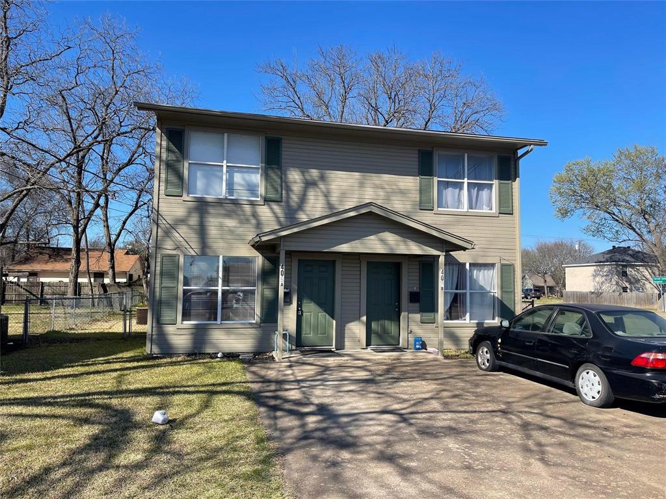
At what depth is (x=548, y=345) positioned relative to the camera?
6.56 metres

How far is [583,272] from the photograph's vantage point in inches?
1742

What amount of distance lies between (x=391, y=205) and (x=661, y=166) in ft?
111

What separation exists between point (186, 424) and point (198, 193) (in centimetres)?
581

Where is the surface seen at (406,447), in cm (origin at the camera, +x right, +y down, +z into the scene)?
(76, 207, 448)

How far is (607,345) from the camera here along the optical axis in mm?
5613

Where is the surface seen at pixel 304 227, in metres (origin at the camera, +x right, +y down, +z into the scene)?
(-0.58, -0.44, 8.69)

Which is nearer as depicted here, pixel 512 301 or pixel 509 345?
pixel 509 345

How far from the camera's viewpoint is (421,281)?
10484 millimetres

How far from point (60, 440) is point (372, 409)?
364cm

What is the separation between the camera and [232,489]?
3.46m

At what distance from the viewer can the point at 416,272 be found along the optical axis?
34.5ft

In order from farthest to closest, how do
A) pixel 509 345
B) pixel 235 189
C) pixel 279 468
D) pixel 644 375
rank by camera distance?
pixel 235 189 → pixel 509 345 → pixel 644 375 → pixel 279 468

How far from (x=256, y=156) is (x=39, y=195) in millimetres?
12908

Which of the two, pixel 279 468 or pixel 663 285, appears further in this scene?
pixel 663 285

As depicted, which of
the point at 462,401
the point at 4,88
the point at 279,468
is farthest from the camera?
the point at 4,88

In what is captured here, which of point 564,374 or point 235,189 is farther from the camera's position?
point 235,189

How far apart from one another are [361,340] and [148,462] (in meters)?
6.52

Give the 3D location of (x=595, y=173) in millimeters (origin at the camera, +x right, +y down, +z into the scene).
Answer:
(21597, -6289, 35406)

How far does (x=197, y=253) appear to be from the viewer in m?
9.52

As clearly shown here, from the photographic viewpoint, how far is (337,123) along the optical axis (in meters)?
9.94

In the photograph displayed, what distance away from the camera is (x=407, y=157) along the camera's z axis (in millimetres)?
10734

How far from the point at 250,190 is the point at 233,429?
240 inches
